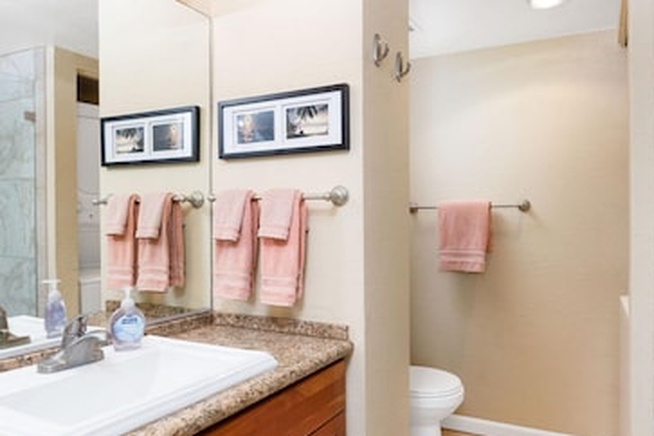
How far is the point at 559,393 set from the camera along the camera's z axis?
236 cm

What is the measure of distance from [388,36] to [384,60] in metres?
0.11

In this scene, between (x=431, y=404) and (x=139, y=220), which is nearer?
(x=139, y=220)

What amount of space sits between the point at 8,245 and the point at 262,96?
2.80ft

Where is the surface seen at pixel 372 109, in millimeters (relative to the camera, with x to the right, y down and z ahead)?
(151, -347, 1553)

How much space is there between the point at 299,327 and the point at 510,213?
145 cm

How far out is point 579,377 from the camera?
231 centimetres

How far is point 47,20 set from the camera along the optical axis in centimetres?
140

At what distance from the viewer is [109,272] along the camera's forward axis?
5.22 ft

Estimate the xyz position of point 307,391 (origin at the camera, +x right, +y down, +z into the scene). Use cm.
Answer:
(-5, 48, 129)

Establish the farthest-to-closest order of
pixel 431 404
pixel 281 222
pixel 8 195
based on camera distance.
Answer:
pixel 431 404, pixel 281 222, pixel 8 195

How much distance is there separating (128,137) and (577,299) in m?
2.14

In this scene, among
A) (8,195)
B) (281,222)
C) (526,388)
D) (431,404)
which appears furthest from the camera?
(526,388)

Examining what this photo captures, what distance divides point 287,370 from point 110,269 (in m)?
0.74

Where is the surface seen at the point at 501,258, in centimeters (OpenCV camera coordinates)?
(95, 22, 251)

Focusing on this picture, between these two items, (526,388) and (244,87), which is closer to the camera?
(244,87)

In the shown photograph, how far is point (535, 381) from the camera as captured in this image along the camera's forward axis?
2413 mm

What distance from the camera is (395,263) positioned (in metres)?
1.73

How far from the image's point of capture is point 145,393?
1278 mm

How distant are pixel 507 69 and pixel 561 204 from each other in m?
0.77

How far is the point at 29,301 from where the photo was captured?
1326 mm

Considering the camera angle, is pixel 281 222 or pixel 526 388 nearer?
pixel 281 222

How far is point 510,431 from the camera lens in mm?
2475
